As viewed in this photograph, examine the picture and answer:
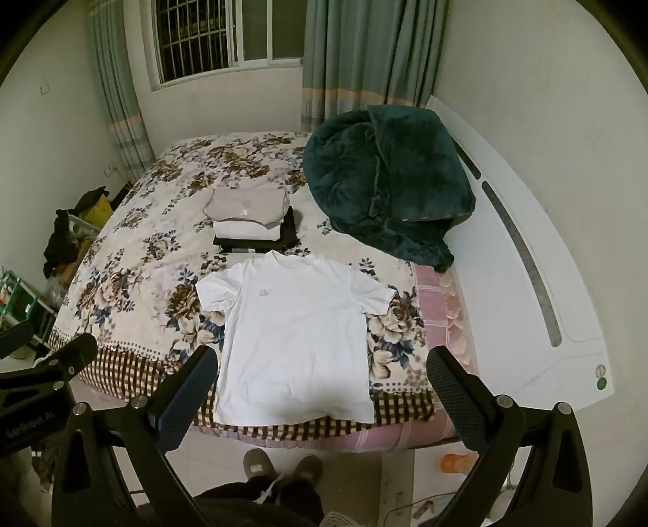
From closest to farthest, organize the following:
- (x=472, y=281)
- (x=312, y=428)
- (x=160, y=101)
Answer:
(x=312, y=428)
(x=472, y=281)
(x=160, y=101)

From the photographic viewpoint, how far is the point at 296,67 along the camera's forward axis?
4.249ft

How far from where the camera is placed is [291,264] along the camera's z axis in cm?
88.4

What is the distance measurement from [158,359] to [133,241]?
0.607m

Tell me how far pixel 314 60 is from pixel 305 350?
1644 millimetres

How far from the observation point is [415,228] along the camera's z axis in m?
0.950

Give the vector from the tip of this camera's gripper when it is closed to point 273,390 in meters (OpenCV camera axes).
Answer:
(-0.139, 0.288, 0.488)

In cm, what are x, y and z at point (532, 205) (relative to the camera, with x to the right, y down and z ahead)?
(65.2, -20.7, 55.1)

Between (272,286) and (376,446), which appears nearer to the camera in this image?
(376,446)

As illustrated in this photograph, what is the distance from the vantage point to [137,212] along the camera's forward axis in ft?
3.313

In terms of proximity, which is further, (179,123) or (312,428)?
(179,123)

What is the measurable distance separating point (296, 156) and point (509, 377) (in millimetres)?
1425

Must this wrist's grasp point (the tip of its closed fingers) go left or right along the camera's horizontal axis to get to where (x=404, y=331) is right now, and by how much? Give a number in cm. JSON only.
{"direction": "right", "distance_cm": 26.1}

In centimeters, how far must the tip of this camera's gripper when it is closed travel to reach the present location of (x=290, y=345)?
61.1

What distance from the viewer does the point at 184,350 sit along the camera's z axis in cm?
66.3

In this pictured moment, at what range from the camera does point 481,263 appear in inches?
30.81

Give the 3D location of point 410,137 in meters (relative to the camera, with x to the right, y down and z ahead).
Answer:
(0.375, -0.576, 0.909)

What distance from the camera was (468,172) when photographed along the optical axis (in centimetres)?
90.2

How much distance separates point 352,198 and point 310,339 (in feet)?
1.867

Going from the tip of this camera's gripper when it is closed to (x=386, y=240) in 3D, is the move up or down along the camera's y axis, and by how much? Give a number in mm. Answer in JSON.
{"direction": "up", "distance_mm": 157}

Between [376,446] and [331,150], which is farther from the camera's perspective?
[331,150]

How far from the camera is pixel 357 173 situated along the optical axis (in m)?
0.977

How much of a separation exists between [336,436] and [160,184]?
1.475 metres

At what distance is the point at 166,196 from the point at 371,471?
166.7 cm

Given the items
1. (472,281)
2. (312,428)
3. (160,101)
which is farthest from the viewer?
(160,101)

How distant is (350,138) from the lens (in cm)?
100.6

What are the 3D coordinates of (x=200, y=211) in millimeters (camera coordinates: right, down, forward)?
(-563, -273, 1015)
